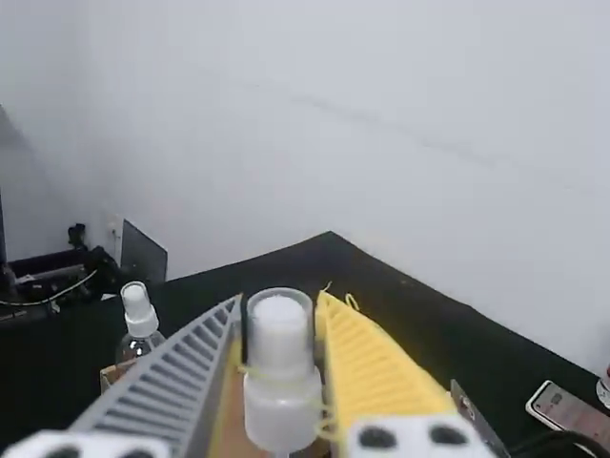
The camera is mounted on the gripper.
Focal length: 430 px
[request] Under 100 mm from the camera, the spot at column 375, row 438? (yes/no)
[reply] yes
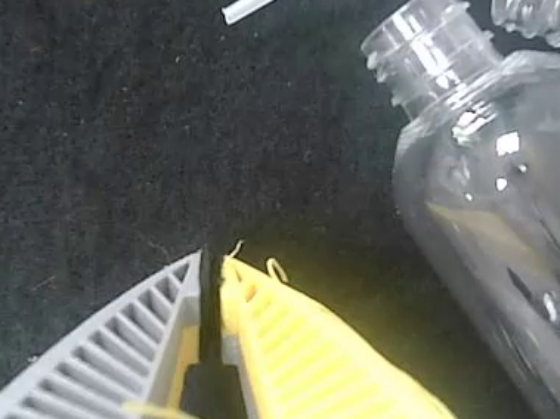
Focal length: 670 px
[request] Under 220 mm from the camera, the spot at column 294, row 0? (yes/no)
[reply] yes
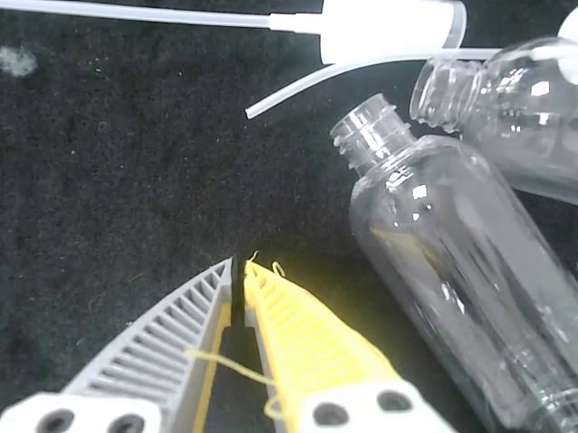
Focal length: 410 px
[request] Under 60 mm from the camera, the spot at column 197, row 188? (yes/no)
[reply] no
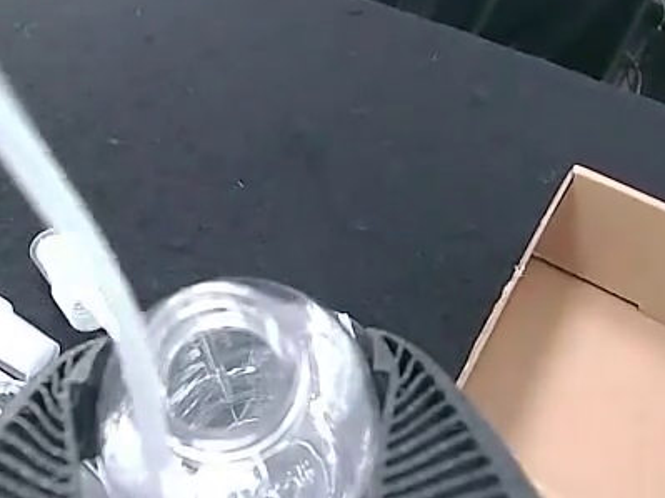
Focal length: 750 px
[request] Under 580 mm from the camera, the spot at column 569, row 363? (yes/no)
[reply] yes
